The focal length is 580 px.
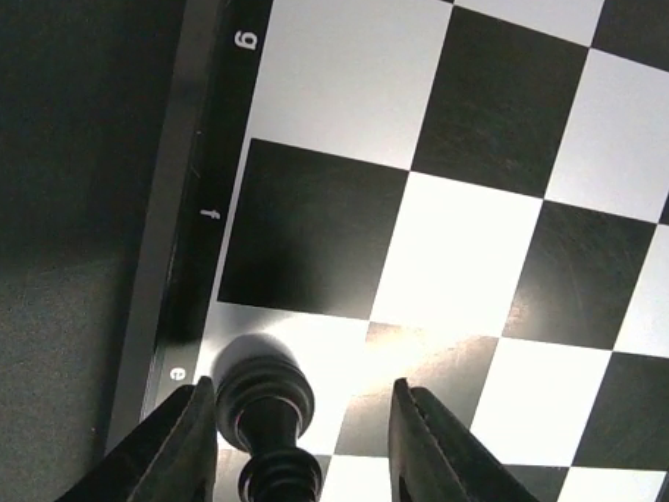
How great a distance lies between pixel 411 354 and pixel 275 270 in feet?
0.12

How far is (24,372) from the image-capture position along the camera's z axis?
0.12 m

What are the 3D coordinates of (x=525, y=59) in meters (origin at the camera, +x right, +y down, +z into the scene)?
(0.037, -0.037, 0.112)

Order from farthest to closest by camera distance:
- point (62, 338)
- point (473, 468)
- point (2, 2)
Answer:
point (62, 338), point (2, 2), point (473, 468)

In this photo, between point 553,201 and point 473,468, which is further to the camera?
point 553,201

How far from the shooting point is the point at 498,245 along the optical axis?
122 millimetres

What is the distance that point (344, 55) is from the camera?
101 mm

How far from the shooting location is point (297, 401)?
0.11 meters

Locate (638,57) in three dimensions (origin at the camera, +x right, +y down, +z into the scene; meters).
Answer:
(0.062, -0.040, 0.119)

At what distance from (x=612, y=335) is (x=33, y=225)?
13.0cm

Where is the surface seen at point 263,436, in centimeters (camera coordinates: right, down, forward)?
(-1.2, 3.2, 10.1)

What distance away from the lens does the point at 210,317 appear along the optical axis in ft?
0.36

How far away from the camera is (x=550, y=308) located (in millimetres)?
132

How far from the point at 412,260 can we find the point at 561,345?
0.04 m

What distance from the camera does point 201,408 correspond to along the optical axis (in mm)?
86

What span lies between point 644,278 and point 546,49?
60mm

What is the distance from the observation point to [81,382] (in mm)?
122

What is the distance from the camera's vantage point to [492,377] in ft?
0.43

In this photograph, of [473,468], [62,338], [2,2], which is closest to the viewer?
[473,468]

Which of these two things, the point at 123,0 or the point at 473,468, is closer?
the point at 473,468

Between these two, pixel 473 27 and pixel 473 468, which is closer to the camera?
pixel 473 468

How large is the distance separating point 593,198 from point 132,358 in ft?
0.33

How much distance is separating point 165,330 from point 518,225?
2.94 inches
